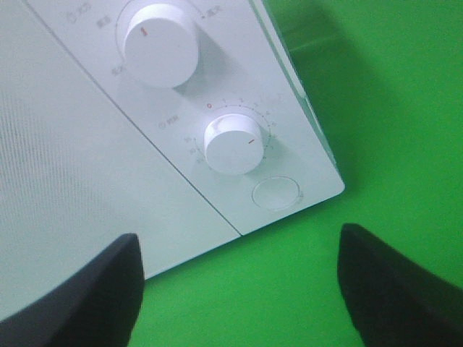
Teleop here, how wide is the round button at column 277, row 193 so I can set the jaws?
3.5 centimeters

